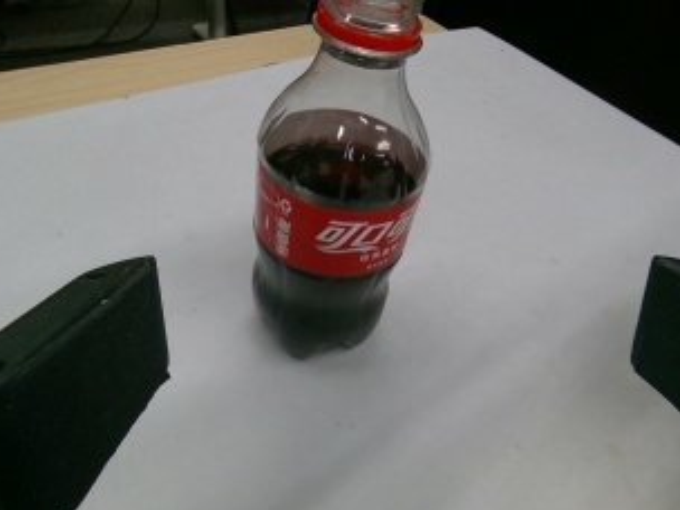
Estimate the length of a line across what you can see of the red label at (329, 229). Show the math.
Physical span ≈ 5.5 cm
Opposite edges: (256, 217), (404, 242)
Apparent span = √((404 - 256)² + (242 - 217)²) = 150 px
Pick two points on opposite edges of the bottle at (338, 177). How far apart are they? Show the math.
Physical span ≈ 5.6 cm
Opposite edges: (259, 175), (424, 181)
Apparent span = √((424 - 259)² + (181 - 175)²) = 165 px
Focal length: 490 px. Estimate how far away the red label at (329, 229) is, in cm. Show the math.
Distance = focal length · physical span / apparent span = 490 · 5.5 / 150 = 18.0 cm
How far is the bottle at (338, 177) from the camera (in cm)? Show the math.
Distance = focal length · physical span / apparent span = 490 · 5.6 / 165 = 16.6 cm
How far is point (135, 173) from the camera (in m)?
0.290
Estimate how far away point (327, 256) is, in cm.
17.1
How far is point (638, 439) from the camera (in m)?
0.231
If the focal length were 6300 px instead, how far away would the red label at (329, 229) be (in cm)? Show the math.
Distance = focal length · physical span / apparent span = 6300 · 5.5 / 150 = 231.0 cm
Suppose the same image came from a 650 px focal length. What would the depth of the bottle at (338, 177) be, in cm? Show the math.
Distance = focal length · physical span / apparent span = 650 · 5.6 / 165 = 22.1 cm
